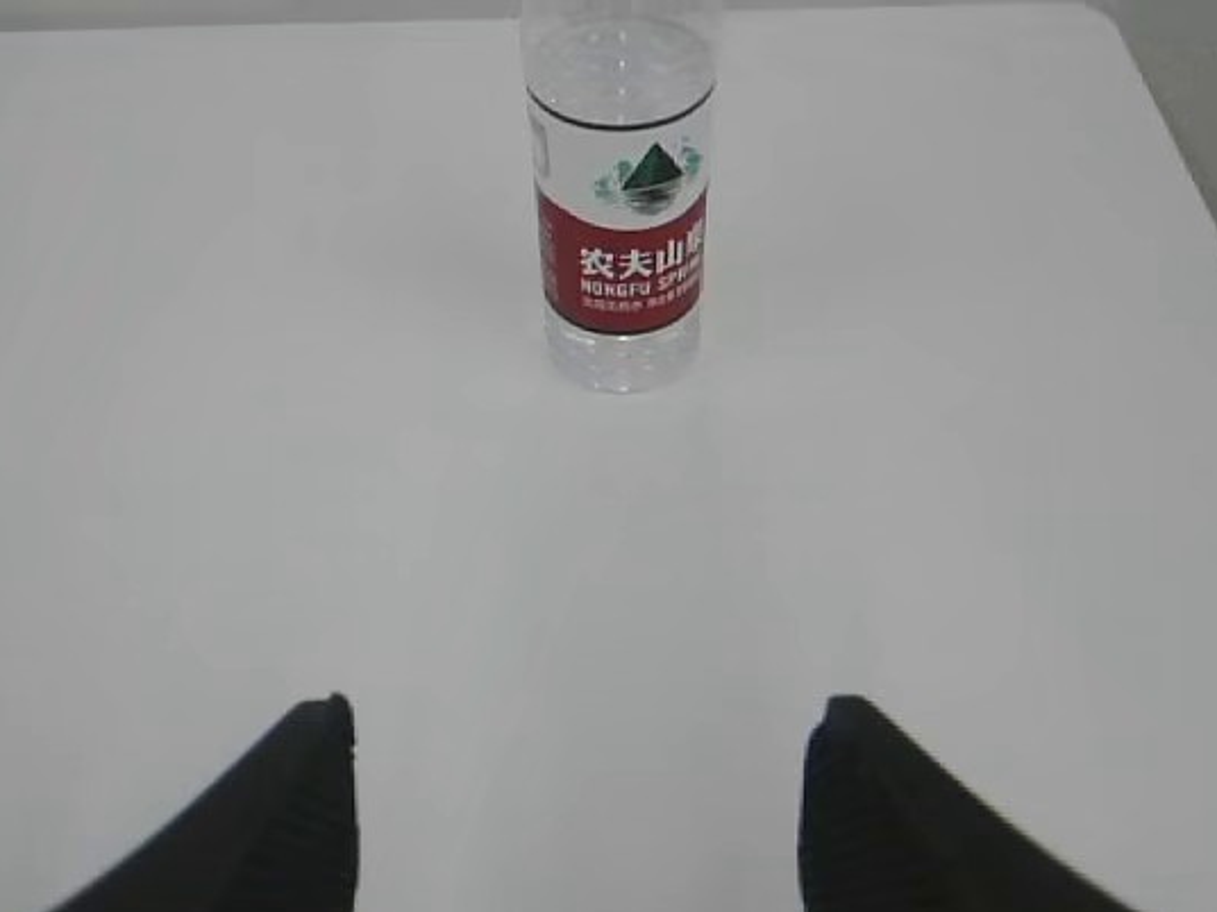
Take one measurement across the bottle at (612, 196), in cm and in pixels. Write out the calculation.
Physical size: about 5.9 cm
Edges: (536, 196), (707, 196)
Size in the image = 707 - 536 = 171 px
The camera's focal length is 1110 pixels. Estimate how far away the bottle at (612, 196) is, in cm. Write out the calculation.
Distance = focal length * physical size / size in the image = 1110 * 5.9 / 171 = 38.3 cm
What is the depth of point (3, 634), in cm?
38.6
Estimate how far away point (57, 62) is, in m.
0.589
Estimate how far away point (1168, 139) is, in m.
0.531
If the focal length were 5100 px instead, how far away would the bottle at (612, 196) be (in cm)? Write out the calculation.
Distance = focal length * physical size / size in the image = 5100 * 5.9 / 171 = 176.0 cm
